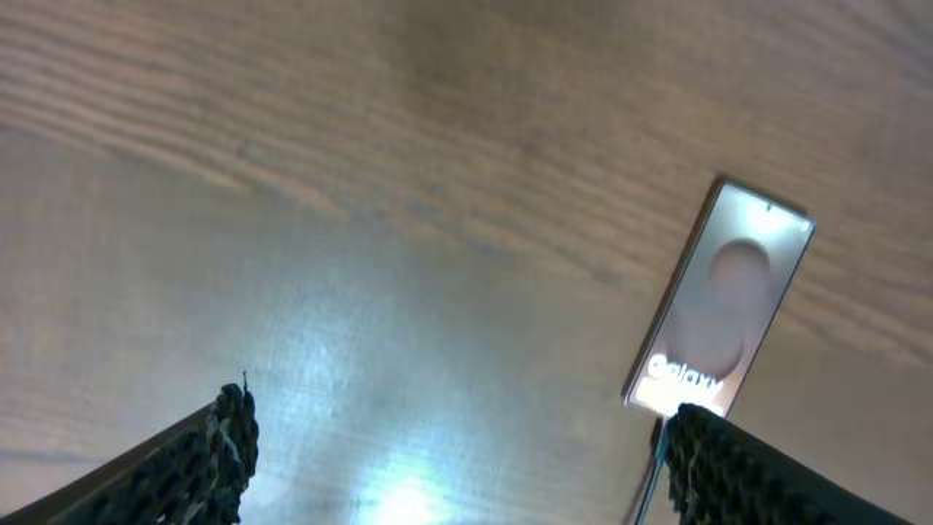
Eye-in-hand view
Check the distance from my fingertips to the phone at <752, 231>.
~29.4 cm
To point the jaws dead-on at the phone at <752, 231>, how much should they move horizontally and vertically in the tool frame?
right: 18.9 cm / down: 4.7 cm
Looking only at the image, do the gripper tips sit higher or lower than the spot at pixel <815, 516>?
higher
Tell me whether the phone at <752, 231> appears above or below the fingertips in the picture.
above
